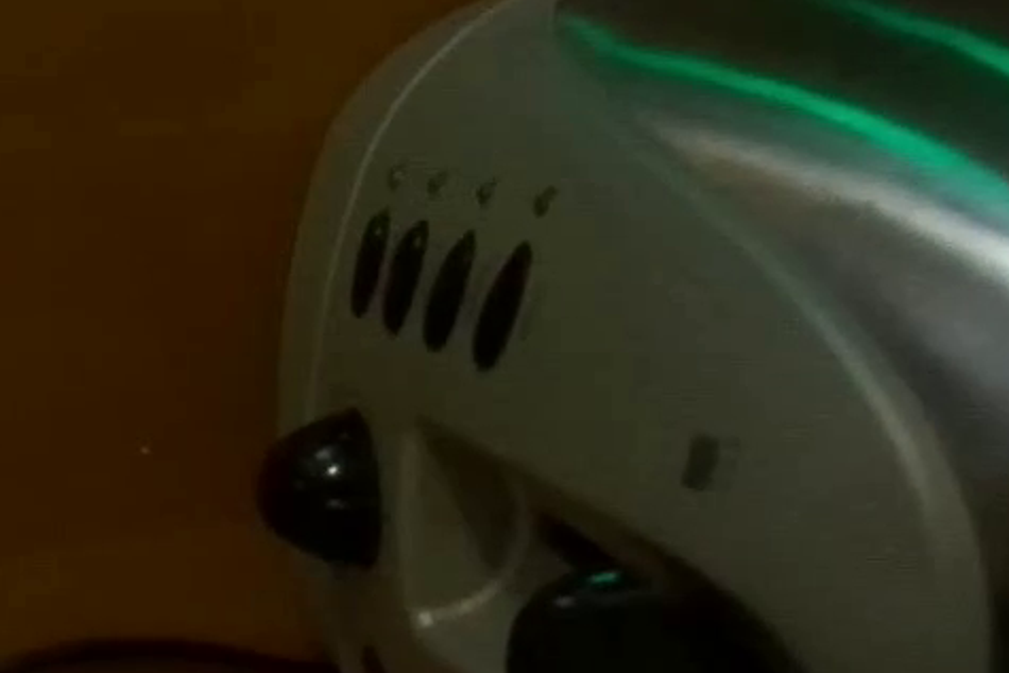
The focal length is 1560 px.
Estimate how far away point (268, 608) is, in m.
0.329
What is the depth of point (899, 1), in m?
0.206
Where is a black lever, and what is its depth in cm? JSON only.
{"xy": [555, 644], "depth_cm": 15.8}
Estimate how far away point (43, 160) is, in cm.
28.7
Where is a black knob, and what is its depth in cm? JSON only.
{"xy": [323, 489], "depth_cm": 24.5}
